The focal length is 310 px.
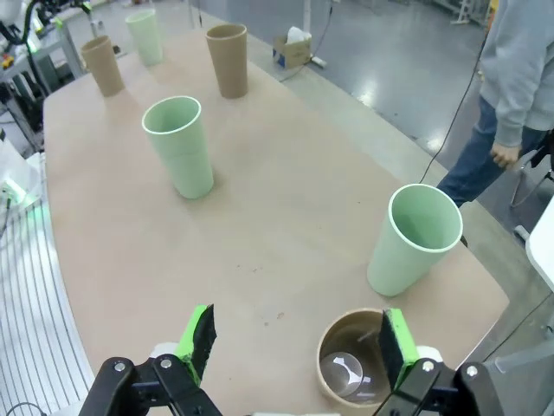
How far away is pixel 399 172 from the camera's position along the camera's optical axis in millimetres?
1715

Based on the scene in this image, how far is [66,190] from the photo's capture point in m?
0.552

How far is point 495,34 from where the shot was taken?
1.786ft

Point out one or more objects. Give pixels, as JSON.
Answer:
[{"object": "mint cup", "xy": [412, 240]}]

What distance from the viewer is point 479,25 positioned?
333.2 centimetres

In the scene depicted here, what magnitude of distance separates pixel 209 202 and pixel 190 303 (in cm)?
17.9

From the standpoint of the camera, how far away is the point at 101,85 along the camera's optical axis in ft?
2.276

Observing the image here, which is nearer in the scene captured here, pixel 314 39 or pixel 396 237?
pixel 396 237

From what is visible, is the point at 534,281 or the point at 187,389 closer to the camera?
the point at 187,389

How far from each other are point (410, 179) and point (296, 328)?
1.539m

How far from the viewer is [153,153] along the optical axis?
0.592 metres

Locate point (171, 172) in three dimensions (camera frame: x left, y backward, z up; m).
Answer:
(0.167, -0.468, 0.075)

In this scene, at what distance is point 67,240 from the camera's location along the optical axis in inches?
19.11

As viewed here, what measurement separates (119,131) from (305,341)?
0.604 metres

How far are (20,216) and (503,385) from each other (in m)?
1.965

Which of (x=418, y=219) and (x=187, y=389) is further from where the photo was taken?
(x=418, y=219)

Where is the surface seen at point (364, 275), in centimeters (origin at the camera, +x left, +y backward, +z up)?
(-13.0, -44.1, -8.1)

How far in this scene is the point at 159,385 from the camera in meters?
0.085
